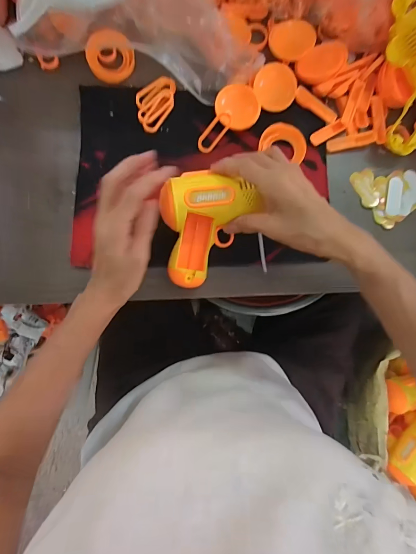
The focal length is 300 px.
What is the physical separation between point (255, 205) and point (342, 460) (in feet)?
0.780

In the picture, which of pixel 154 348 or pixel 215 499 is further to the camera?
pixel 154 348

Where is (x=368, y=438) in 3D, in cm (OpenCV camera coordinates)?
(29.3, 29.7, 54.6)

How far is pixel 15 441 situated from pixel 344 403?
1.847 ft

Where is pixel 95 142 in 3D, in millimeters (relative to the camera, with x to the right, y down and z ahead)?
(-141, -168, 371)

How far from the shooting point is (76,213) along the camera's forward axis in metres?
0.361

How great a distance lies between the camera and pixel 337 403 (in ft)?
1.984

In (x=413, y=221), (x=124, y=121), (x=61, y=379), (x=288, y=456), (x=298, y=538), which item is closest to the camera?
(x=298, y=538)

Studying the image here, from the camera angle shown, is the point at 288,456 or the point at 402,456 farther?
the point at 402,456

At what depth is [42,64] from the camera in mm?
378

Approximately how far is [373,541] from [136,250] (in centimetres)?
26.4

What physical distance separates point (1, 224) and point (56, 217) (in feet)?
0.213

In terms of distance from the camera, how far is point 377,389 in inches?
20.41

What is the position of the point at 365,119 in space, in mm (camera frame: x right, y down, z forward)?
(206, -206, 389)

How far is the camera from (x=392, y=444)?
0.557 metres

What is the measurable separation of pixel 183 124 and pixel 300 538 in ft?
1.362

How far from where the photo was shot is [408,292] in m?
0.260

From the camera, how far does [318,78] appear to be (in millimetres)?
377

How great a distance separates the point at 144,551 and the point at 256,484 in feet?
0.243

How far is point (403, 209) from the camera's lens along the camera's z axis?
38.4 centimetres

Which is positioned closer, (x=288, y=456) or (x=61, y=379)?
(x=288, y=456)

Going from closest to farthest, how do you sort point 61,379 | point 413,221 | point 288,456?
point 288,456, point 61,379, point 413,221

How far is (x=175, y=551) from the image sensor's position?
15.2 centimetres
